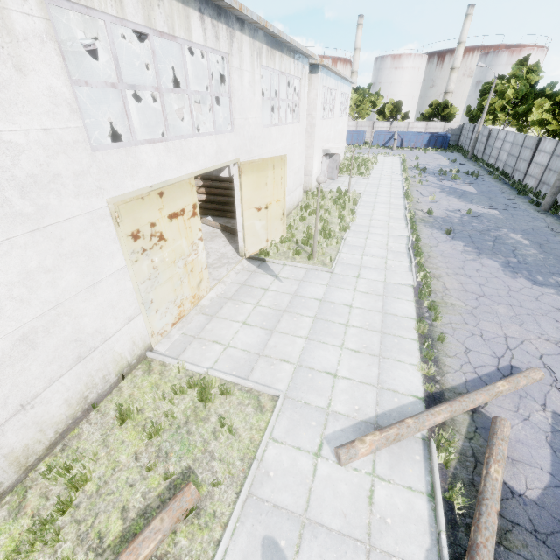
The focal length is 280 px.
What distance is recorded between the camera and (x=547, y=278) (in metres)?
10.9

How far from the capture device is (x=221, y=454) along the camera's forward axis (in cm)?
531

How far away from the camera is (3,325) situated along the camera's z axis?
4242 mm

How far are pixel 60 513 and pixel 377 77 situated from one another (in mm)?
94631

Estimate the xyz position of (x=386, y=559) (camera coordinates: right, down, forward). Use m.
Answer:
(1.55, 4.08, 4.08)

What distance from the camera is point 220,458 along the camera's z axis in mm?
5242

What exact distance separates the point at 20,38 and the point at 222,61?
16290 millimetres

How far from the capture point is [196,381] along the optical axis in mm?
6473

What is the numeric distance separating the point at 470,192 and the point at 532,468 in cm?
2278

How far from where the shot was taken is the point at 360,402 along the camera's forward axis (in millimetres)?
6277

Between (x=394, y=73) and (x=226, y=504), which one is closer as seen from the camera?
(x=226, y=504)

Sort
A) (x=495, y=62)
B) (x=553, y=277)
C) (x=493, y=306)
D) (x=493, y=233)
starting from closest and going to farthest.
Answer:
(x=493, y=306), (x=553, y=277), (x=493, y=233), (x=495, y=62)

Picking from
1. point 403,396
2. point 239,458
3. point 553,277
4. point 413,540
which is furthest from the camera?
point 553,277

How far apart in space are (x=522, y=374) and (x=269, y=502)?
251 inches

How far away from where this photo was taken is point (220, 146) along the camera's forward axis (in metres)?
8.85

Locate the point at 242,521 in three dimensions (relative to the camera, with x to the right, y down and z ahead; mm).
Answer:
(-592, 3837, 4457)

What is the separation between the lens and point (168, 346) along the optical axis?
7.71m

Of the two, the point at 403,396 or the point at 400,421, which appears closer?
the point at 400,421

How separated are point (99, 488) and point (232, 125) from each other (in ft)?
32.9

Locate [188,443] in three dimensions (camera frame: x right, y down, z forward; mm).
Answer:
(-1792, 3199, 5488)

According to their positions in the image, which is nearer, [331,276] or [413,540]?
[413,540]

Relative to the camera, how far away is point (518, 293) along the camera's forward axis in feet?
32.9

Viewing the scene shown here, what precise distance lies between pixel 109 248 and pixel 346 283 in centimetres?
771
